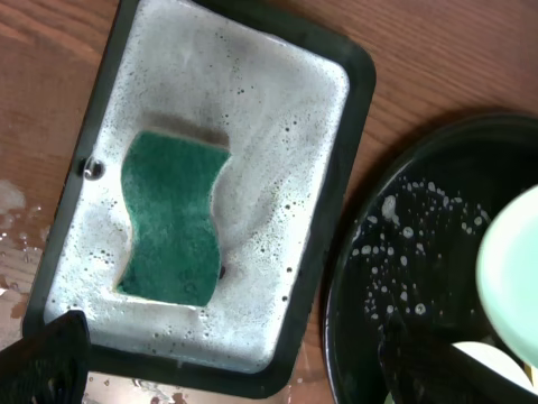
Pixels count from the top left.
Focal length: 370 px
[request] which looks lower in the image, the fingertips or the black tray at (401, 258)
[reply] The fingertips.
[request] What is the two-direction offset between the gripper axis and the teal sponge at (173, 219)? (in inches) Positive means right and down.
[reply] [-1.7, 1.9]
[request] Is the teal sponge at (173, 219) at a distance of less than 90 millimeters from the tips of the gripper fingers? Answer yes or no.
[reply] No.
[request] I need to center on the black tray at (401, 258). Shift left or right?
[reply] right
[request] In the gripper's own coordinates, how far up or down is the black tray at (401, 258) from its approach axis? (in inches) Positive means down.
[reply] 4.5
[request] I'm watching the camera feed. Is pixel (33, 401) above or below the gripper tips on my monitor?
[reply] Below.
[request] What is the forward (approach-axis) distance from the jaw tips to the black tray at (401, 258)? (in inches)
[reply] 7.8
